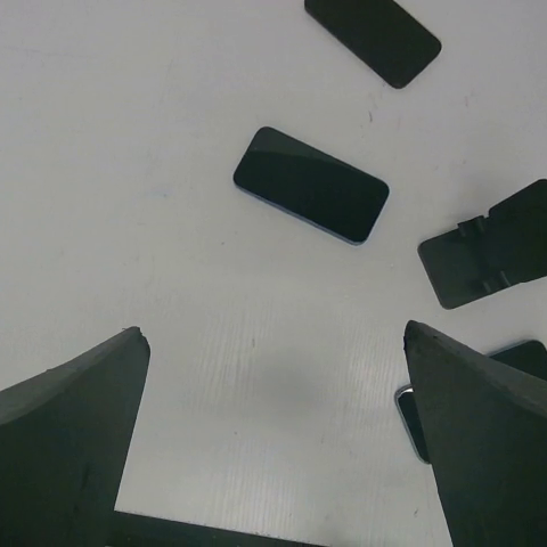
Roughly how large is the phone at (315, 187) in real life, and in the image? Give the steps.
Actual size ≈ 14.5 cm
Endpoints: (245, 153), (376, 217)
Size in pixels = √((376 - 245)² + (217 - 153)²) = 146 px
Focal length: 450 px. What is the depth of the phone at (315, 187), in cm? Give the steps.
Depth = focal length × actual size / size in pixels = 450 × 14.5 / 146 = 44.7 cm
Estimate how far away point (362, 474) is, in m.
0.401
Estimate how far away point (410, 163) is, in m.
0.449
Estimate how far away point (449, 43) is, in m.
0.470
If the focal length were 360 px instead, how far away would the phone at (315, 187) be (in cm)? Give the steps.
Depth = focal length × actual size / size in pixels = 360 × 14.5 / 146 = 35.8 cm
